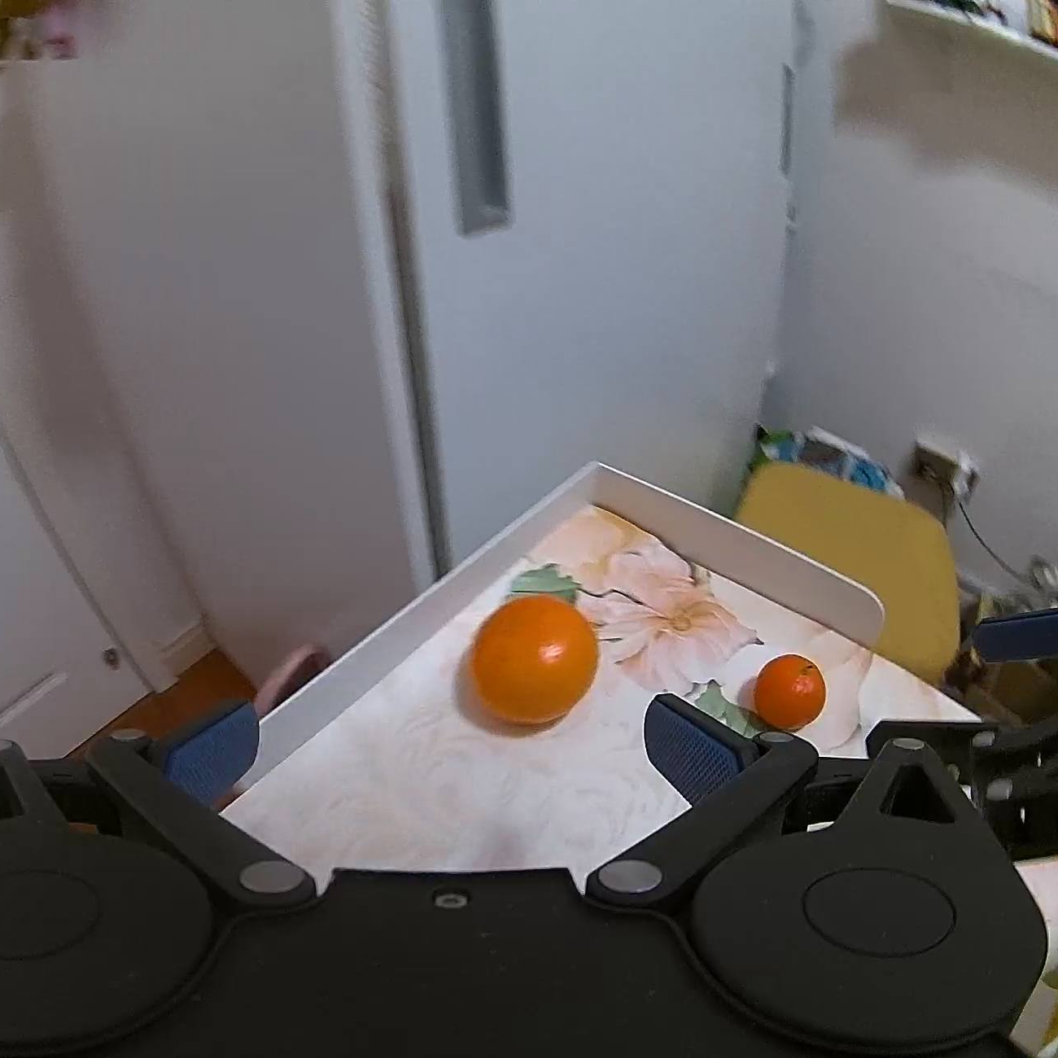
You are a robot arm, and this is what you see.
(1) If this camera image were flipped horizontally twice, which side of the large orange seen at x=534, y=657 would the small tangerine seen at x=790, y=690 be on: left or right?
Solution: right
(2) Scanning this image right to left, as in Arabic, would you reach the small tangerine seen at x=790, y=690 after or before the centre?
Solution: before
